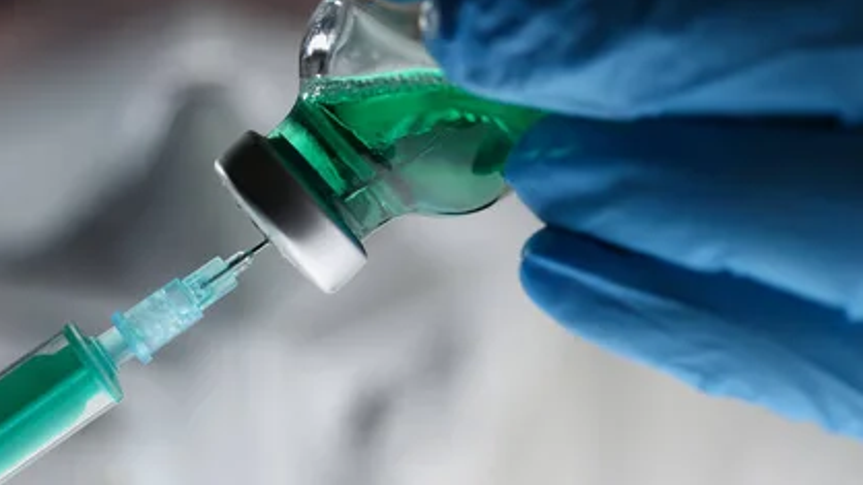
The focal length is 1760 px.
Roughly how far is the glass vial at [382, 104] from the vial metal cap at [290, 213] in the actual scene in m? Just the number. 0.021
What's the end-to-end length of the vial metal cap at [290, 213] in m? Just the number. 0.019
